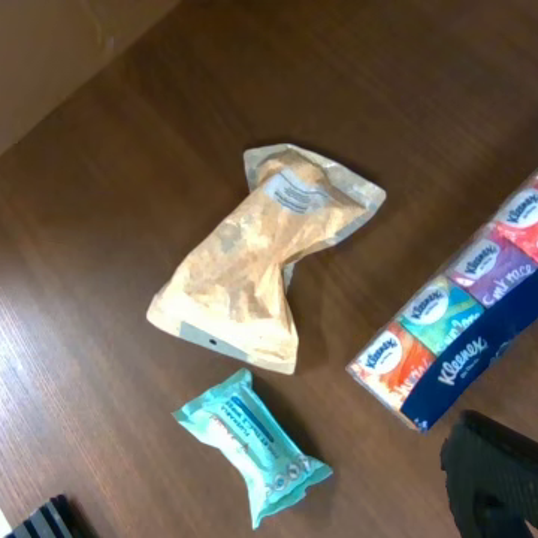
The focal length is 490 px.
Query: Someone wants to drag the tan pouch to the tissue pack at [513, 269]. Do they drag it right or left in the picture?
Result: Right
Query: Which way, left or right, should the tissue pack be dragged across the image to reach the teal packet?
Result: Left
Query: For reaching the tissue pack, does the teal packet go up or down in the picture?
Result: Up
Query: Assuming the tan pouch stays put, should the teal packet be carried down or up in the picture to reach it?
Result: Up
